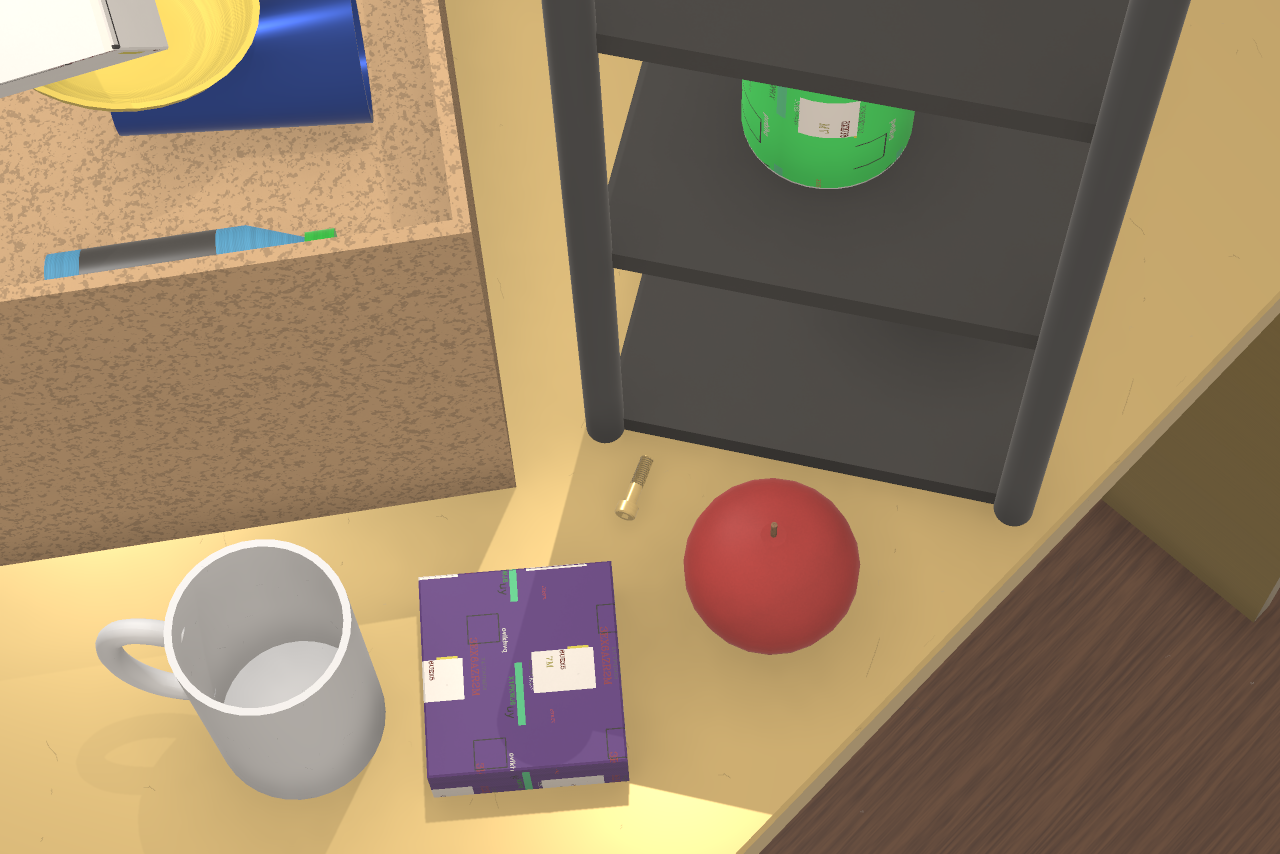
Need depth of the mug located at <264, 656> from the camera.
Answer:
100.8cm.
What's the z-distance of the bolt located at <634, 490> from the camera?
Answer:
103.3cm.
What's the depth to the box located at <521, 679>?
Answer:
97.6cm.
